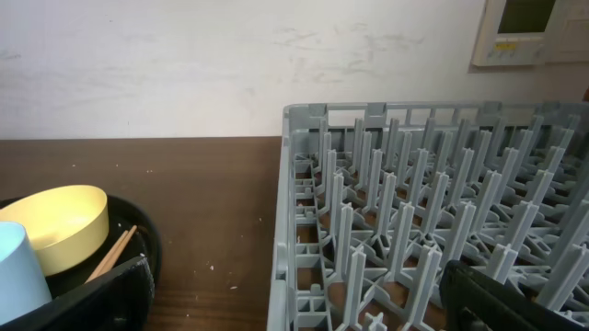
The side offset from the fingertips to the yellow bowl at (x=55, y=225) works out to 293 mm left.
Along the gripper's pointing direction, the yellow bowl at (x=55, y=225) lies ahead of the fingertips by 227 mm.
